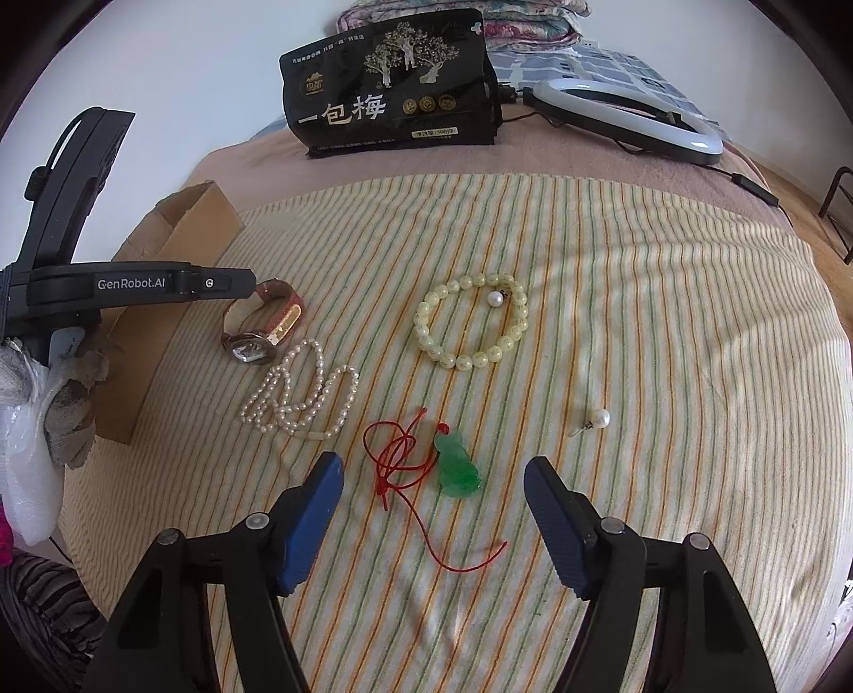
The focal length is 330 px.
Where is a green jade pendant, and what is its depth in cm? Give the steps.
Position in the image: (457, 465)
Edge pixels: (439, 467), (471, 462)
Span in pixels = sqrt((471 - 439)^2 + (467 - 462)^2) = 32 px
Real span: about 1.4 cm
Distance = focal length * real span / span in pixels = 330 * 1.4 / 32 = 14.4 cm
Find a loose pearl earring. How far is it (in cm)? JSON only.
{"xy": [597, 419], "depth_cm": 12.9}
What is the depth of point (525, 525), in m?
0.121
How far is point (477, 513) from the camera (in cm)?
12.8
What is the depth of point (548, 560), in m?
0.113
